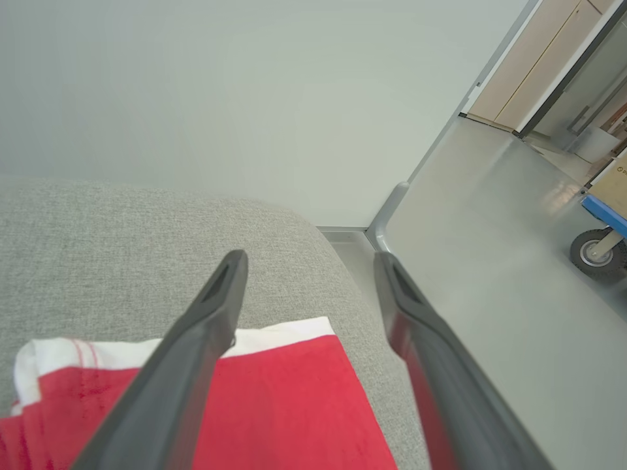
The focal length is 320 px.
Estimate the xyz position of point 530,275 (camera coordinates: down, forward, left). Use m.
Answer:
(0.163, 1.337, -0.881)

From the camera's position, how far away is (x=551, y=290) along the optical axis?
4.302ft

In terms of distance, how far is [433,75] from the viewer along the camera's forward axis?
0.63 meters

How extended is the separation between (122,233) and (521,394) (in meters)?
1.02

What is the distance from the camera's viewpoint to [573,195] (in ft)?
8.23

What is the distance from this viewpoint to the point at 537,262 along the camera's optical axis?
143.9cm

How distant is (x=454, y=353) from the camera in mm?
72

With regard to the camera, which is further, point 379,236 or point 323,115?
point 379,236

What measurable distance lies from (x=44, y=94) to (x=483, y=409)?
564 millimetres

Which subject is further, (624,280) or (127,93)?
(624,280)

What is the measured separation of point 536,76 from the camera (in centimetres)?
298.7

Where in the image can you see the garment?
(273, 405)

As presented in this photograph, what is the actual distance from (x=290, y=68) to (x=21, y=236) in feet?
1.47

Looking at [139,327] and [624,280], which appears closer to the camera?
[139,327]

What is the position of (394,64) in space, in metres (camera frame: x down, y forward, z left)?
(-0.305, 0.580, -0.144)

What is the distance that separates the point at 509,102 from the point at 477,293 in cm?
280.1

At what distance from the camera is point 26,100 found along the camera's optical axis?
398 mm

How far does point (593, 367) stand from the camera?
41.30 inches
